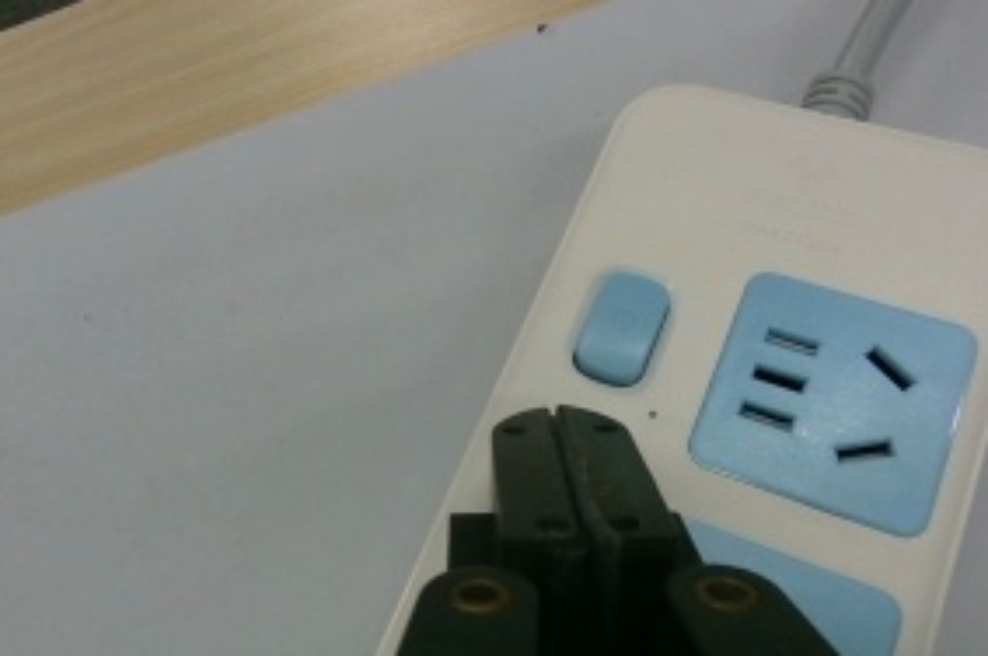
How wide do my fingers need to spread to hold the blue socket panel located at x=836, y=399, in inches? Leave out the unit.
1.3
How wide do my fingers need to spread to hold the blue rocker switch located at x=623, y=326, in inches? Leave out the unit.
0.4
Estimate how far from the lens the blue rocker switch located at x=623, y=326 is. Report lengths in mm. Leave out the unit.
118
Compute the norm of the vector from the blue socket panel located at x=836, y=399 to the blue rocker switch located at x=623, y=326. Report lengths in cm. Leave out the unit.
3.3
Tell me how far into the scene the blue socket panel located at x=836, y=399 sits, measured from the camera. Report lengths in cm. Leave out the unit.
11.1
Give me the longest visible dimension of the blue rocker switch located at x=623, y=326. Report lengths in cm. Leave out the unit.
1.8
